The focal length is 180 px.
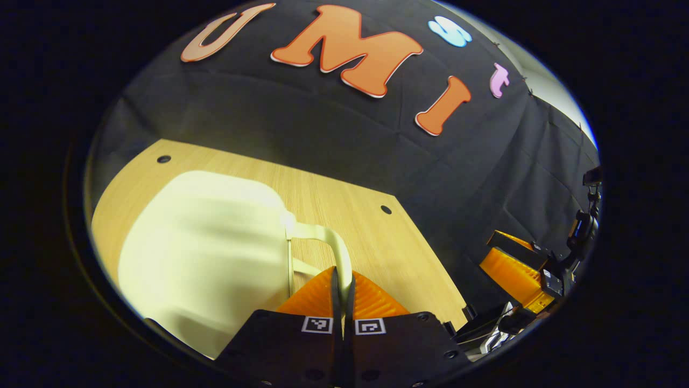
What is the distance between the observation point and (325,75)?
37.4cm

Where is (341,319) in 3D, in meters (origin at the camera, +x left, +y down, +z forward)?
(0.002, 0.071, 0.068)

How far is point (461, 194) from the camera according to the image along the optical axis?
2.546 feet

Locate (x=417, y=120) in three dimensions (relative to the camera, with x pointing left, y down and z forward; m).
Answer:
(-0.271, -0.320, 0.537)

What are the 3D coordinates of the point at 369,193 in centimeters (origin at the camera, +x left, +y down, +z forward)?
(-11.4, -1.9, 76.4)

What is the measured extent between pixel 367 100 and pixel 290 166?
1.247ft

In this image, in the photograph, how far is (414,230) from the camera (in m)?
0.682

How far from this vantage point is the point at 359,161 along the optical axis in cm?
64.8

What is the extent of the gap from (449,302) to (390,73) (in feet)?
2.756

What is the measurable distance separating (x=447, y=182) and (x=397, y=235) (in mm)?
437

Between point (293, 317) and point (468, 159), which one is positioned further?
point (468, 159)

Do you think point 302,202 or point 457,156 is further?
point 457,156

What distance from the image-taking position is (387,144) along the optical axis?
0.603m

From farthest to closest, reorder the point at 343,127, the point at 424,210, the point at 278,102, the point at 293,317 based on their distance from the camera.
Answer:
1. the point at 424,210
2. the point at 343,127
3. the point at 278,102
4. the point at 293,317

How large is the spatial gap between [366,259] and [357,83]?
575 mm

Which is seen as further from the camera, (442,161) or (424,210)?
(424,210)

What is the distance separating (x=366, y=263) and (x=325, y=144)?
0.447 m

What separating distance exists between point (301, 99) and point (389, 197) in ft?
2.037

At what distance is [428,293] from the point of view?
0.403m

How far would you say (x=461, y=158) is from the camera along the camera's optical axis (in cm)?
67.5

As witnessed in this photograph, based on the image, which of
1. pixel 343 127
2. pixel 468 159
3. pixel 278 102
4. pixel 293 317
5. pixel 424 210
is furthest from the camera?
pixel 424 210

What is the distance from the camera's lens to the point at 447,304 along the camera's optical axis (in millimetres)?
370

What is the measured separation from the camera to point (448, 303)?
0.377 metres
